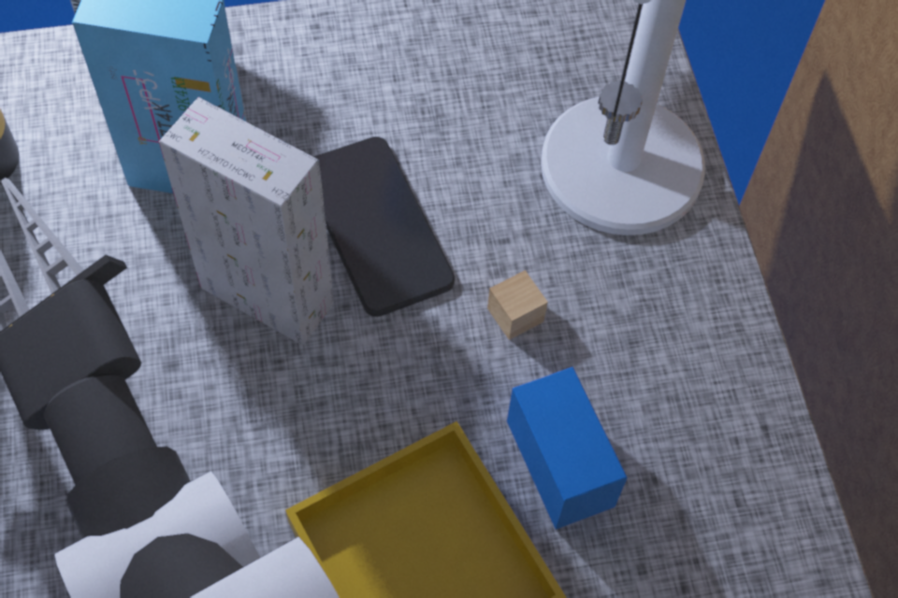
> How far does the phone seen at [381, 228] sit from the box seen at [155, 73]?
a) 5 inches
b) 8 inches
b)
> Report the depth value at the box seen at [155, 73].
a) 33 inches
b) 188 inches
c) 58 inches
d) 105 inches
a)
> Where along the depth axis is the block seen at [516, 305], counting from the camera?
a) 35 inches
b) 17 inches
a)
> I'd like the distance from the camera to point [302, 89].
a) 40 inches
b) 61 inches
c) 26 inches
a)
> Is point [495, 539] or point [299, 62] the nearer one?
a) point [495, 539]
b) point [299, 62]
a)
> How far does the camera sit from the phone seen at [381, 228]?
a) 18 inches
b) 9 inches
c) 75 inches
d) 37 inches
d)
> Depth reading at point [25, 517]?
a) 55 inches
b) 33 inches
b)
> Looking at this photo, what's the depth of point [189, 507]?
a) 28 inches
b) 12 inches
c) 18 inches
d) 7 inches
a)
